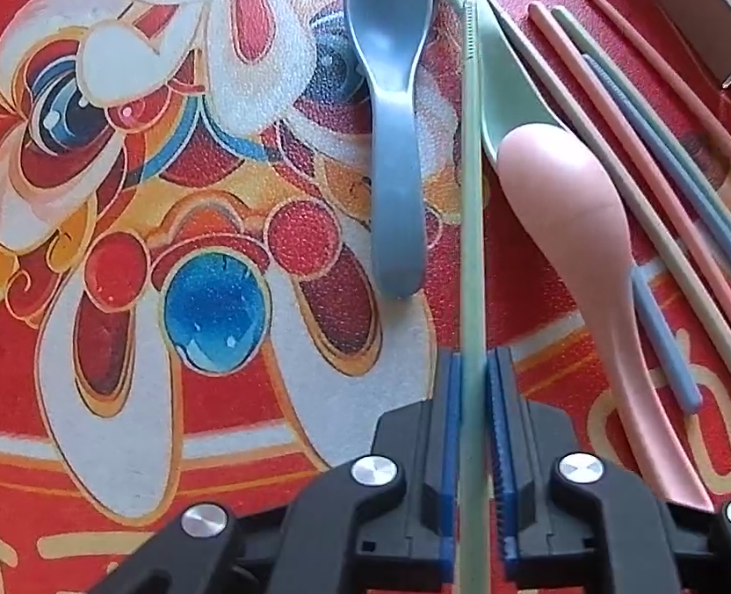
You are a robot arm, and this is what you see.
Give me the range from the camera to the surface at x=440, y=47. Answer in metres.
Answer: 0.209
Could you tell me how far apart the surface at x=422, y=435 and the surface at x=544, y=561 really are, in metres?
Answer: 0.032
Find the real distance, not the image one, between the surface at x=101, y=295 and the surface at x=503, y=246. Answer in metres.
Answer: 0.138
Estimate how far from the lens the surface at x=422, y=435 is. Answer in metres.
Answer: 0.092
